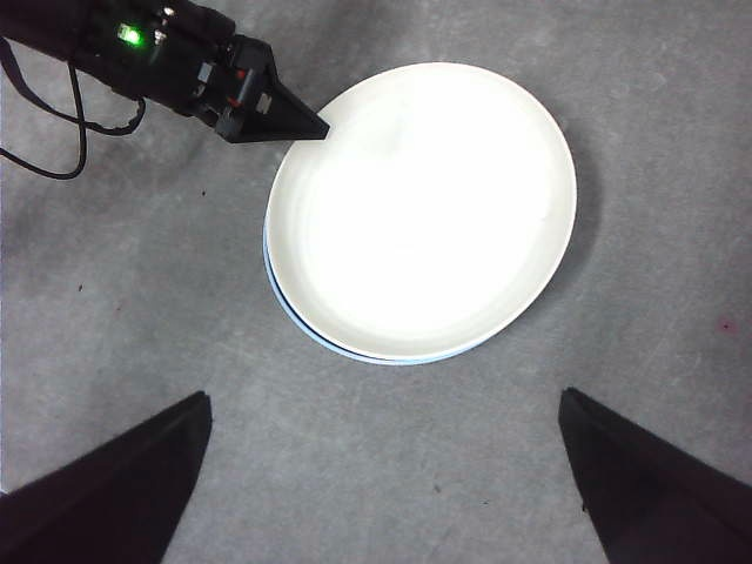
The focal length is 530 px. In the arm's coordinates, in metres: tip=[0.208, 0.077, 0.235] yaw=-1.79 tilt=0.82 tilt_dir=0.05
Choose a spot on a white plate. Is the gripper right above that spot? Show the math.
White plate: at (418, 226)
Spot straight below the gripper: (483, 473)
Error right in the image: about -0.031 m
Error up in the image: about 0.159 m
Image right, in the arm's axes = (cos(yaw), sin(yaw)) = (cos(-1.79), sin(-1.79)) = (-0.217, -0.976)
Image up, in the arm's axes = (-sin(yaw), cos(yaw)) = (0.976, -0.217)
Move = error right * image right + error up * image up = -0.031 * (-0.217, -0.976) + 0.159 * (0.976, -0.217) = (0.162, -0.004) m
New position = tip + move = (0.208, 0.077) + (0.162, -0.004) = (0.370, 0.073) m
Length of the move = sqrt(0.162^2 + (-0.004)^2) = 0.162 m
Lined up (within 0.02 m)? 0.162 >= 0.02, so no
